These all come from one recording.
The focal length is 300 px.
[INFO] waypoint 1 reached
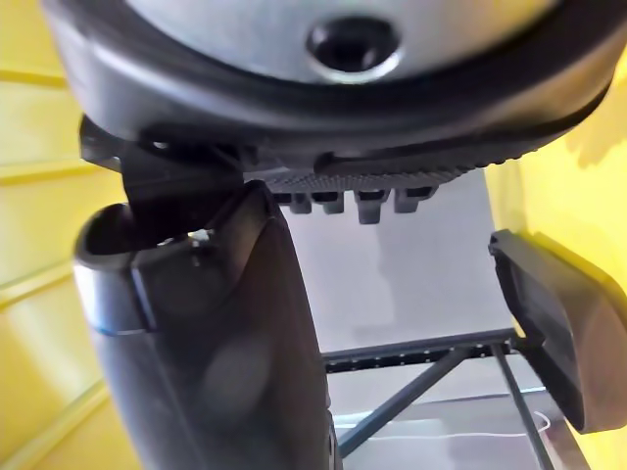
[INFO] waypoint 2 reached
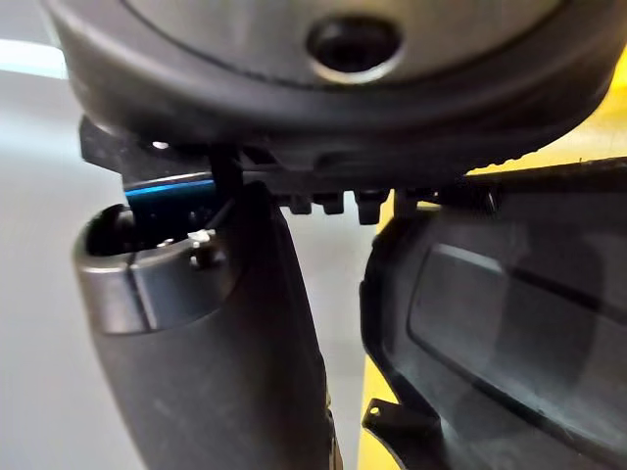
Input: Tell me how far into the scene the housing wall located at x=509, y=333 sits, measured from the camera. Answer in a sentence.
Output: The distance from the camera to the housing wall located at x=509, y=333 is 2.7 in.
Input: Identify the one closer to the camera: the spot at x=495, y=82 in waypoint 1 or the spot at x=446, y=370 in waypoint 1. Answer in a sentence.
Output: In the comparison between the spot at x=495, y=82 in waypoint 1 and the spot at x=446, y=370 in waypoint 1, the closer to the camera is the spot at x=495, y=82 in waypoint 1.
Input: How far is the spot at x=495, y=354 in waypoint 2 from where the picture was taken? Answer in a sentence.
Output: The spot at x=495, y=354 in waypoint 2 is at a depth of 2.8 in.
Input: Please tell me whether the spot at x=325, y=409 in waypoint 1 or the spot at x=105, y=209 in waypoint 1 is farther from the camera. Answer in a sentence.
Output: Depth comparison of the spot at x=325, y=409 in waypoint 1 and the spot at x=105, y=209 in waypoint 1: the farther is the spot at x=325, y=409 in waypoint 1.
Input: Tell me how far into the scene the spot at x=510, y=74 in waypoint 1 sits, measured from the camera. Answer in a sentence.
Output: The scene depth at the spot at x=510, y=74 in waypoint 1 is 2.1 in.
